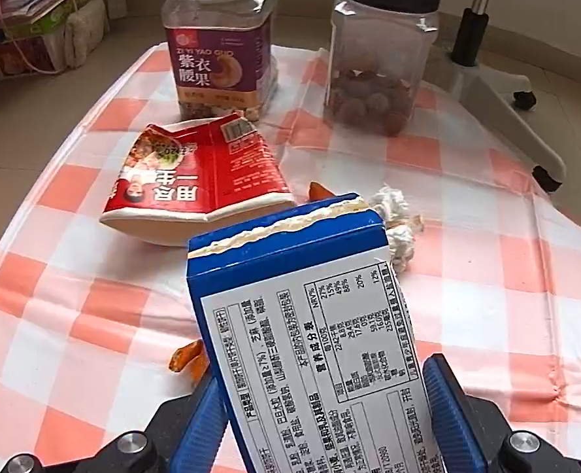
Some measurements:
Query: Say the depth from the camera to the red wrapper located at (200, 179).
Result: 0.315 meters from the camera.
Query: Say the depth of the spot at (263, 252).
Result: 0.110 meters from the camera.
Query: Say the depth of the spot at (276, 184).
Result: 0.302 meters from the camera.
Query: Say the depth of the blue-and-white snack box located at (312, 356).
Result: 0.104 meters from the camera.
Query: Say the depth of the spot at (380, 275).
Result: 0.106 meters from the camera.
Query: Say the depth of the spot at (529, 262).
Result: 0.310 meters from the camera.
